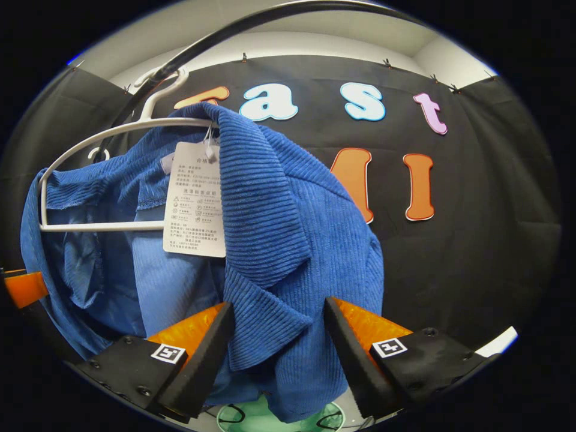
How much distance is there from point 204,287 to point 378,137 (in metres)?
0.845

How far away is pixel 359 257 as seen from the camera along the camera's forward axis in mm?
158

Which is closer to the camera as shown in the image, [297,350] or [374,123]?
[297,350]

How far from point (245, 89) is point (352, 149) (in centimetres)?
57.6

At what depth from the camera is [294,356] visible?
12.2 cm

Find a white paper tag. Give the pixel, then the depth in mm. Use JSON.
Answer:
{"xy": [195, 198], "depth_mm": 136}

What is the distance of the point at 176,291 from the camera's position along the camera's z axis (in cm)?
12.7

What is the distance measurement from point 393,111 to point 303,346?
1.038 m

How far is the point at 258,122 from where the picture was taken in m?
0.691

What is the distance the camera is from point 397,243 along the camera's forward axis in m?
0.678

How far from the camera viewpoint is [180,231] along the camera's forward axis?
0.434 ft

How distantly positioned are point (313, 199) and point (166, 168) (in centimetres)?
12.5

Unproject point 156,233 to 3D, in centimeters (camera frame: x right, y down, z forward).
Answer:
(-10.8, 1.5, 13.1)

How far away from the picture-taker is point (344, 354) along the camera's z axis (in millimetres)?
80

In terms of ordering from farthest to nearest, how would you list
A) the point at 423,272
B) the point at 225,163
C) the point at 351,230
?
the point at 423,272
the point at 351,230
the point at 225,163

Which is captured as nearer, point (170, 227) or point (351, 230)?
point (170, 227)

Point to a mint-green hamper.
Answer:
(274, 424)

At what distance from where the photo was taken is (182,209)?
0.434 ft

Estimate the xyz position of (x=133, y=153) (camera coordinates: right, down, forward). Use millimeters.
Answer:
(-150, -72, 134)
